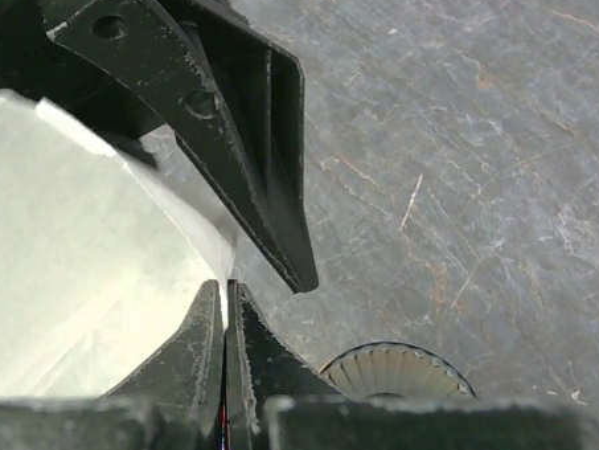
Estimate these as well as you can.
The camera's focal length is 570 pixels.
lens-to-dripper distance - 14.5 inches
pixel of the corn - Corn not found
